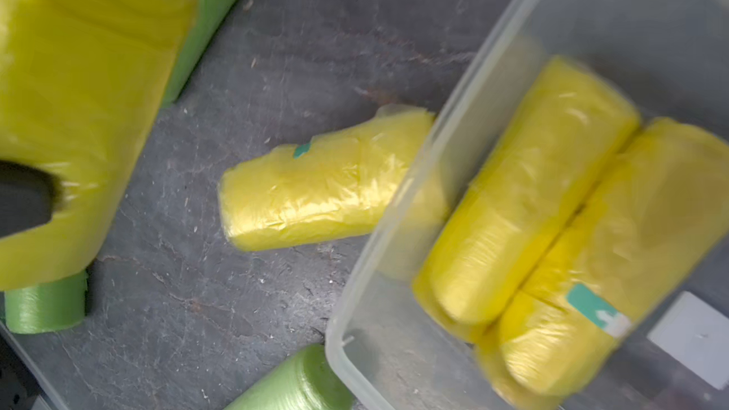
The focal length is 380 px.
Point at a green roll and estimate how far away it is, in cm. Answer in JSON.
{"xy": [43, 308], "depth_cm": 30.3}
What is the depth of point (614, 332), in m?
0.17
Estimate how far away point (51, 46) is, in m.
0.08
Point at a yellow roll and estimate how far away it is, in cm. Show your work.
Position in the image: (574, 122)
Edge pixels: (480, 171), (559, 230)
Apparent size = sqrt((559 - 480)^2 + (230 - 171)^2) = 99 px
True size ≈ 4.5 cm
Distance = focal length * true size / apparent size = 380 * 4.5 / 99 = 17.3 cm
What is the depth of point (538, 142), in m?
0.17
